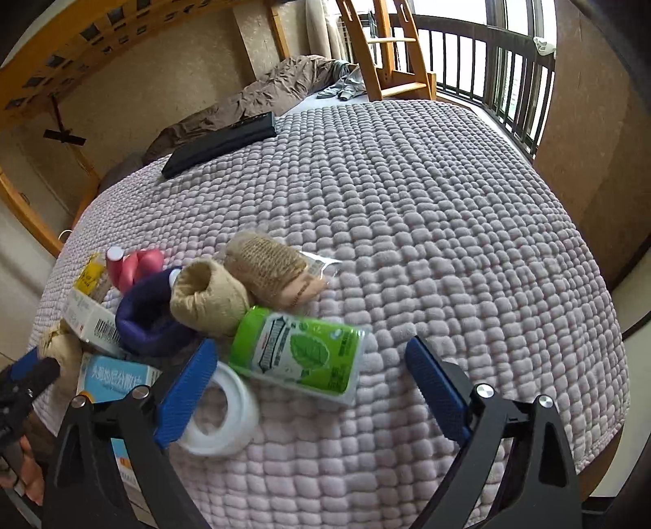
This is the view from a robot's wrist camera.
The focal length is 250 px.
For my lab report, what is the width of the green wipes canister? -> Close to 3.1 cm.
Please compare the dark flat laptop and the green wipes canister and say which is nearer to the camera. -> The green wipes canister is nearer.
